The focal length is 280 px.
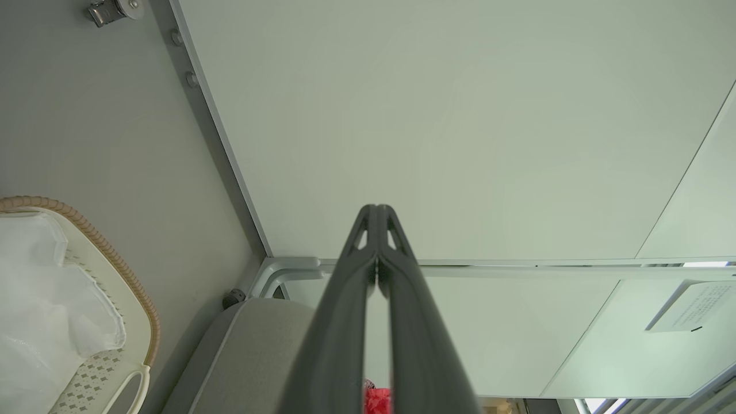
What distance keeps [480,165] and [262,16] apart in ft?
1.92

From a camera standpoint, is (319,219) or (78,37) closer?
(78,37)

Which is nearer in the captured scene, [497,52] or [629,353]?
[497,52]

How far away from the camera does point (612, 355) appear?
103.8cm

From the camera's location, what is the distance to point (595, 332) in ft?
3.17

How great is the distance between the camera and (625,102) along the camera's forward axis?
22.11 inches

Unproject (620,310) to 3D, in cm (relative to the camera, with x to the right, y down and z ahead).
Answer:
(84.5, 31.1, 89.3)

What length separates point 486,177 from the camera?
697 mm

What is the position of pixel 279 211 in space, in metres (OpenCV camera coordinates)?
(-0.266, -0.021, 0.828)

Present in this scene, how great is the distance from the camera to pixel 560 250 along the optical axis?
2.629 feet

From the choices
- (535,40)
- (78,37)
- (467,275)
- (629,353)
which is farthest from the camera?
(629,353)

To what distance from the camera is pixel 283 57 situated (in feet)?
1.97

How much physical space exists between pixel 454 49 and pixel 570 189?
0.46 metres

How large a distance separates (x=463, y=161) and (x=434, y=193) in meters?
0.11

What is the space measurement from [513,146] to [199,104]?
2.468 feet

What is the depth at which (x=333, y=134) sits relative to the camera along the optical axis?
0.69 m

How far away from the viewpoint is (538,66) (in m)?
0.55

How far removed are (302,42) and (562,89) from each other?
0.56 m

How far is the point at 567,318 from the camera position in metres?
0.93

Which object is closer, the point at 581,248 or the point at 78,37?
the point at 78,37

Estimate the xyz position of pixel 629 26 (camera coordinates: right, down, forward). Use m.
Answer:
(0.488, -0.359, 0.484)

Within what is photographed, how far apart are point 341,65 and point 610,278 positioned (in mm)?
972

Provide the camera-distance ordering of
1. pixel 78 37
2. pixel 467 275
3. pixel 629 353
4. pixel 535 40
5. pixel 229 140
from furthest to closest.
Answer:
pixel 629 353 → pixel 467 275 → pixel 229 140 → pixel 535 40 → pixel 78 37
